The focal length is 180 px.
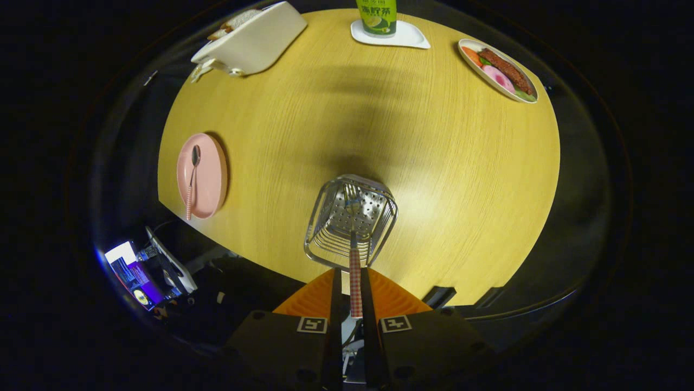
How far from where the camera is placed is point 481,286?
0.263 m

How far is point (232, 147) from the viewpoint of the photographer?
10.98 inches

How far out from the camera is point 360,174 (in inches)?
9.94

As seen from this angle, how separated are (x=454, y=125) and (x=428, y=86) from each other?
8.0 cm

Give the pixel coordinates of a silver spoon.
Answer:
[191, 182]

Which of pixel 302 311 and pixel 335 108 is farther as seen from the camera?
pixel 335 108

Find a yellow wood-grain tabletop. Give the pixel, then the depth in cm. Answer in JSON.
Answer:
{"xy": [444, 163], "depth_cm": 22.6}

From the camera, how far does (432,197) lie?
24.3cm

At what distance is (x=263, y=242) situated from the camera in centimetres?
32.2

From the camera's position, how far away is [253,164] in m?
0.280

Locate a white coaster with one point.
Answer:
(409, 35)

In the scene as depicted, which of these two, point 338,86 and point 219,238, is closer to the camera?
point 338,86

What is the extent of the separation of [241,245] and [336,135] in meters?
0.337

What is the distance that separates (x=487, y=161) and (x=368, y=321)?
0.932 feet

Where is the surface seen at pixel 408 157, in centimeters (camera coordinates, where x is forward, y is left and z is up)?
(23.4, -8.1, 7.3)

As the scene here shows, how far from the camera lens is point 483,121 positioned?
0.631 feet

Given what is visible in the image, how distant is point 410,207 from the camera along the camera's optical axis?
0.253 metres

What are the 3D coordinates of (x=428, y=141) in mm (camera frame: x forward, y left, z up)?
(222, -109, 100)

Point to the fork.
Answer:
[354,271]

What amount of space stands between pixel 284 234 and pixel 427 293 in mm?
308
